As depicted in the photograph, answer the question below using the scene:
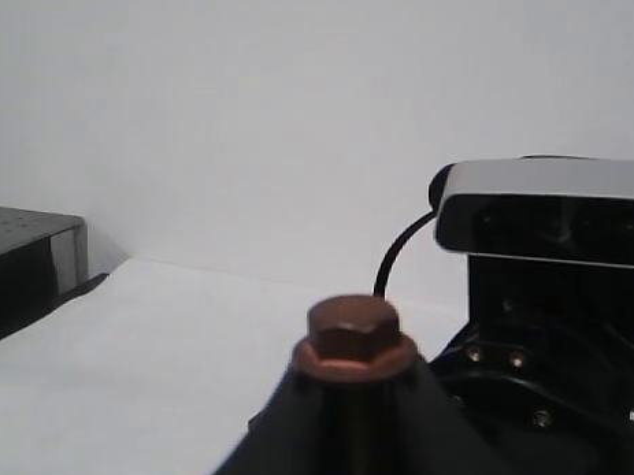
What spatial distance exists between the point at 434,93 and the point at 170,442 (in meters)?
0.35

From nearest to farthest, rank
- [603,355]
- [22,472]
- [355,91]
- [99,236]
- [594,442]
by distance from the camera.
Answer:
1. [594,442]
2. [603,355]
3. [22,472]
4. [355,91]
5. [99,236]

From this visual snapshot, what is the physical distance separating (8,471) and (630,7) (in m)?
0.54

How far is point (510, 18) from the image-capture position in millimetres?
542

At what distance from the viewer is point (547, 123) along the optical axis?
56.1 centimetres

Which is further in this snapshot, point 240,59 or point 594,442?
point 240,59

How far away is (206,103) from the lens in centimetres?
63.3

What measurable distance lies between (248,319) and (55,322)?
0.16 meters

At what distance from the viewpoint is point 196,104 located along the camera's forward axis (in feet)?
2.09

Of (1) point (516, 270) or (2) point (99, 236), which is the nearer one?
(1) point (516, 270)

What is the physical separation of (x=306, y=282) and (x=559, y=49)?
0.31 m

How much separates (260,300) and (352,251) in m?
0.10

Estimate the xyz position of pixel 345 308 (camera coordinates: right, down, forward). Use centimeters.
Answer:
(0.4, 1.1, 10.1)

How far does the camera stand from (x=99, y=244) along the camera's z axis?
713 mm

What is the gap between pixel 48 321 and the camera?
0.58m

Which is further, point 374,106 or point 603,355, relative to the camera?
point 374,106

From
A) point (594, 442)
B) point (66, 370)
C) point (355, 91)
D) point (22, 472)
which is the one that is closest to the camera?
point (594, 442)

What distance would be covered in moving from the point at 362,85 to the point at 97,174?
28.4cm

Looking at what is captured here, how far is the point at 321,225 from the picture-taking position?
643 mm

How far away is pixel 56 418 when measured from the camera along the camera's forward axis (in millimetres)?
460

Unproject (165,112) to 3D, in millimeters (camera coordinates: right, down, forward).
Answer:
(-144, -118, 647)

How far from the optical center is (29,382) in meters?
0.50

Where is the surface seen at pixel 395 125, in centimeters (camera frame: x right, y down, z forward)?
(6.9, -10.0, 59.4)
